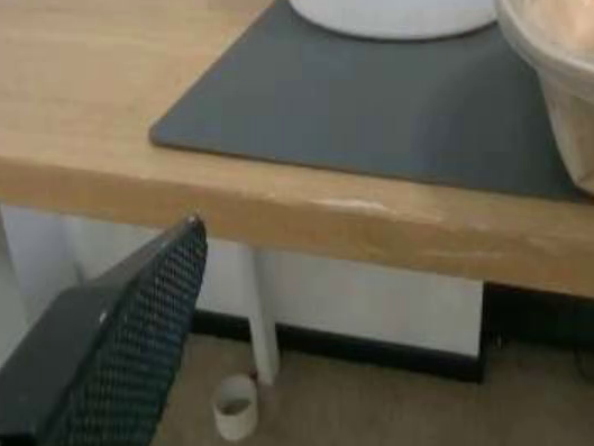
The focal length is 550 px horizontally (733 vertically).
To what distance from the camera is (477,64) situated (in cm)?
34.4

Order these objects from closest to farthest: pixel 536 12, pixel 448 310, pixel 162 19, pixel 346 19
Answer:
pixel 536 12 → pixel 346 19 → pixel 162 19 → pixel 448 310

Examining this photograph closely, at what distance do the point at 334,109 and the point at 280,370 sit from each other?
3.145ft

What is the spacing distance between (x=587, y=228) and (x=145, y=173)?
0.216 m

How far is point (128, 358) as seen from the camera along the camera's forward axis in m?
0.100

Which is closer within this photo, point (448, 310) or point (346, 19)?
point (346, 19)

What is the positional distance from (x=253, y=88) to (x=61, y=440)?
27.8 cm

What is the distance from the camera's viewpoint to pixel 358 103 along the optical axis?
12.59 inches

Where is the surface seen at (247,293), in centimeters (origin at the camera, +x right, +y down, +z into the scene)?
(-9.6, 10.7, 116.6)

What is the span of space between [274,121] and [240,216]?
0.056 meters

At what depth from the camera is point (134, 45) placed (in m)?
0.422

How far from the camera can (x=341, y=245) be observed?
0.859 ft

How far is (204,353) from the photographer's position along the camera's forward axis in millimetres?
1295

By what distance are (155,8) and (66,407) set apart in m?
0.431

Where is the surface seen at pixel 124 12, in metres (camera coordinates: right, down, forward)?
(-0.142, -0.132, 0.472)

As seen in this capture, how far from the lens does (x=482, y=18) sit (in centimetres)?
38.0

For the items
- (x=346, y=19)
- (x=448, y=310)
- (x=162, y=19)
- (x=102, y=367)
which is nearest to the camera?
(x=102, y=367)

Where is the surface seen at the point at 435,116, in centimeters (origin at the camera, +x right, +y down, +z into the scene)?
(7.9, -4.5, 30.1)

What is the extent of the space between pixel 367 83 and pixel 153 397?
25.8 centimetres

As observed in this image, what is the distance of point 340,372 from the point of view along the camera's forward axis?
1.202 metres

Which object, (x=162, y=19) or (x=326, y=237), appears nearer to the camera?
(x=326, y=237)

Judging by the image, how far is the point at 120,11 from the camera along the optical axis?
18.80 inches

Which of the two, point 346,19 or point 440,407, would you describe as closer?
point 346,19
